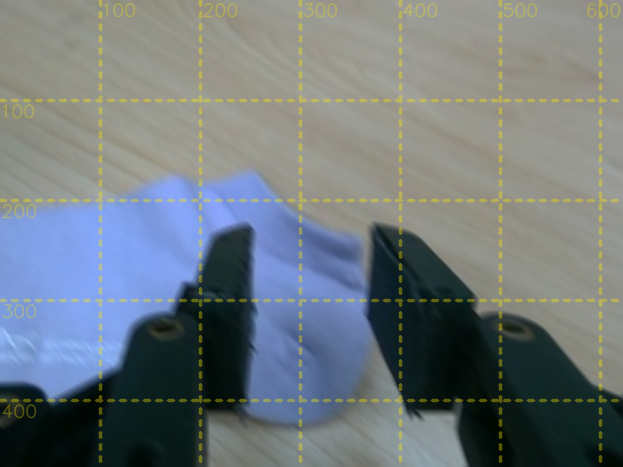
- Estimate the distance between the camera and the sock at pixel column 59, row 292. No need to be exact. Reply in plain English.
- The sock at pixel column 59, row 292 sits about 14 centimeters away.
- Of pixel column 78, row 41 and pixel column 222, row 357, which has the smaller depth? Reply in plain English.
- Pixel column 222, row 357, I think.
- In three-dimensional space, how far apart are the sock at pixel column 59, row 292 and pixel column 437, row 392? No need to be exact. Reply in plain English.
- Just about 13 centimeters.
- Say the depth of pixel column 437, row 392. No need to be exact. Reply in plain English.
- Somewhere near 8 centimeters.
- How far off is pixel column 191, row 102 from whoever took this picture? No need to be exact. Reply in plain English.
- 20 centimeters or so.
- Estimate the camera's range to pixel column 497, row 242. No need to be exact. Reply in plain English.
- The camera is 16 centimeters from pixel column 497, row 242.
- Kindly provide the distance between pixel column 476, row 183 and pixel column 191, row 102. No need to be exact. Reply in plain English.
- It's about 13 centimeters.
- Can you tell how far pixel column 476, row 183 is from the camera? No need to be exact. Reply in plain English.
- That's 18 centimeters.
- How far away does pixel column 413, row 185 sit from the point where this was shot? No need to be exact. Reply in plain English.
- It's roughly 17 centimeters from the lens.
